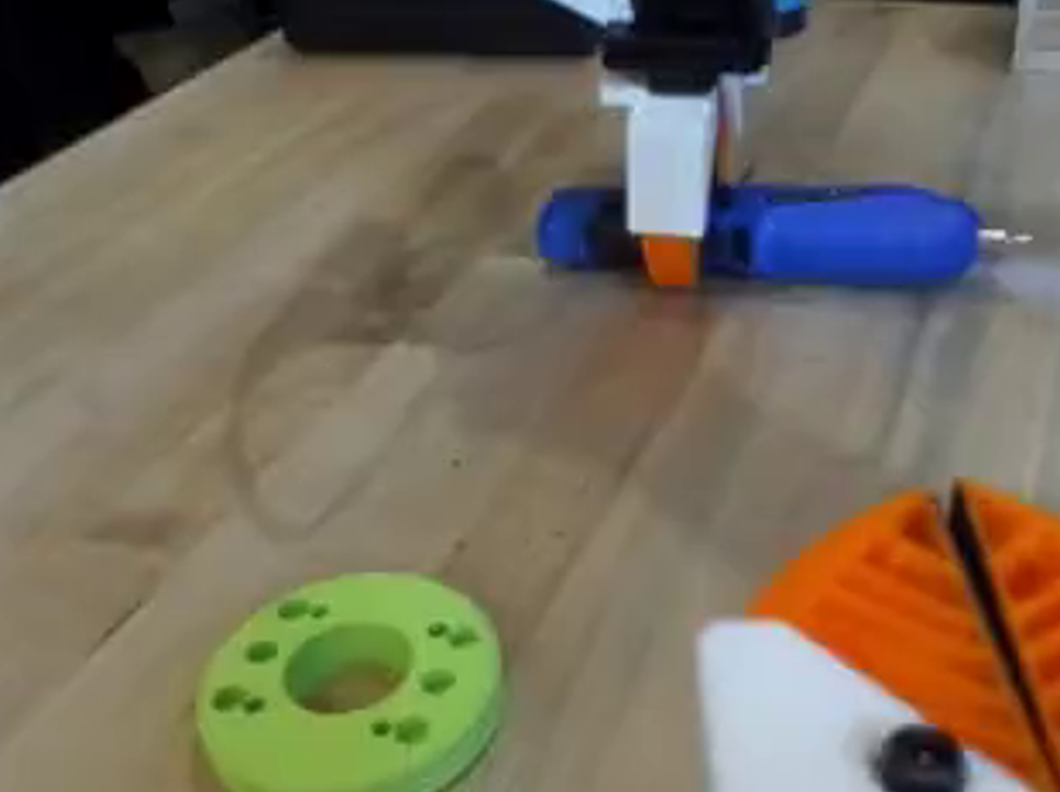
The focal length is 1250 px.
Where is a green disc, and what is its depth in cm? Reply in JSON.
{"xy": [355, 677], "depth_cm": 38.8}
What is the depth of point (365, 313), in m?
0.583
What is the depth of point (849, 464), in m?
0.472
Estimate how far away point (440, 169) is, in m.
0.718
